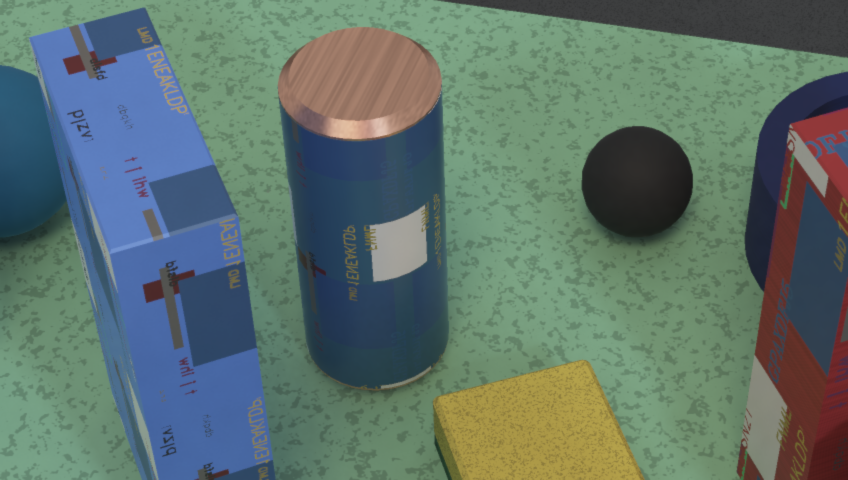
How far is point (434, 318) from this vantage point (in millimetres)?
680

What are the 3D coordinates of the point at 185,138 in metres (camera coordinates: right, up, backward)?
(-0.067, 0.029, -0.538)

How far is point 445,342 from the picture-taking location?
70.1 cm

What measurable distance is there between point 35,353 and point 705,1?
124.4 cm

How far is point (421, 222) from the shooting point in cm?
63.9

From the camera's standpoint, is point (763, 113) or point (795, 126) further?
point (763, 113)

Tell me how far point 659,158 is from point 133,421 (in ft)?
0.738

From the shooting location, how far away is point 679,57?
0.817 m

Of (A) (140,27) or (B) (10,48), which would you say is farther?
(B) (10,48)

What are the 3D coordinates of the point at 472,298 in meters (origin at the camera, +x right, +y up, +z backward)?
(0.018, -0.022, -0.726)

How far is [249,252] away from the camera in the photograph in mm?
746

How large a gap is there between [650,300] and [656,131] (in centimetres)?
6.4

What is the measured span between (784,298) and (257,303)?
225 mm

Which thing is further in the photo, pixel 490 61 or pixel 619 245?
pixel 490 61

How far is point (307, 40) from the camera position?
0.831 meters

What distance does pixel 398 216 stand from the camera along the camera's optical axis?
0.629 metres

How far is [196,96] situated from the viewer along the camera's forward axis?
0.808 m

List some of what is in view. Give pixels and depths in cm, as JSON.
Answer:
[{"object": "box", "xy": [156, 252], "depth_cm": 51.6}, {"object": "ball", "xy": [637, 181], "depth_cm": 71.5}]
